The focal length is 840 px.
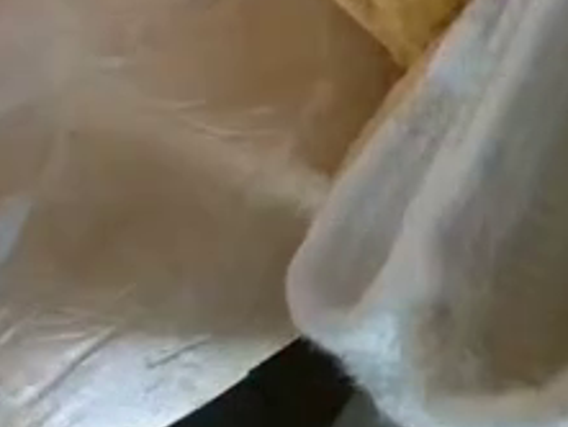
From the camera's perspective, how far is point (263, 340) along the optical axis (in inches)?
3.81

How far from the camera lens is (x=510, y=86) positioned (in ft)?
0.239

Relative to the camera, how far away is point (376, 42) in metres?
0.081

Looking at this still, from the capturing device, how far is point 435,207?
0.077 m

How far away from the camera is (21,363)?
8.4cm

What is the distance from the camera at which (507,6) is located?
7.2cm

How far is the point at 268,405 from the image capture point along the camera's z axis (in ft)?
0.230

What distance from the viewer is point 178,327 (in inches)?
3.56

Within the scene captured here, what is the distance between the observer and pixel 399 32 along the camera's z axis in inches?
3.13
